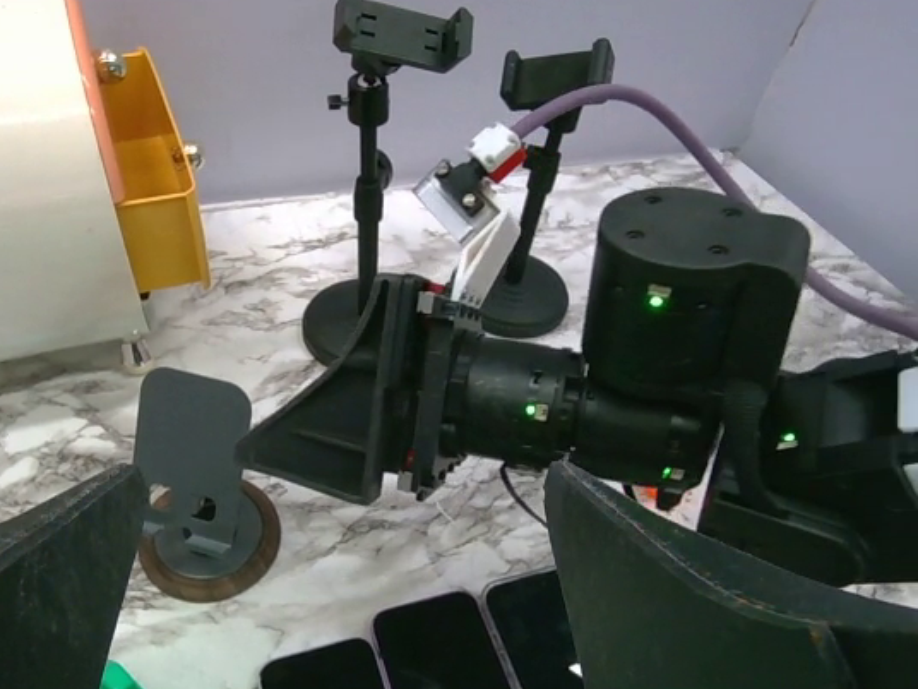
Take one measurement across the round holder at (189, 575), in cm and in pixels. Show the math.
Actual size ≈ 9.0 cm
Edges: (156, 585), (278, 516)
Size in pixels = √((278 − 156)² + (585 − 516)²) = 140 px
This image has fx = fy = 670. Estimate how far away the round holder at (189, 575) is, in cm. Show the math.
Distance from the camera = focal length × actual size ÷ size in pixels = 670 × 9.0 ÷ 140 = 43.1 cm
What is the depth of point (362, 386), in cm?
30.1
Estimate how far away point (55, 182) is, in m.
0.381
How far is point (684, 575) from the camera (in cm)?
8.4
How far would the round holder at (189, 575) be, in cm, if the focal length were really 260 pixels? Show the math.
Distance from the camera = focal length × actual size ÷ size in pixels = 260 × 9.0 ÷ 140 = 16.7 cm
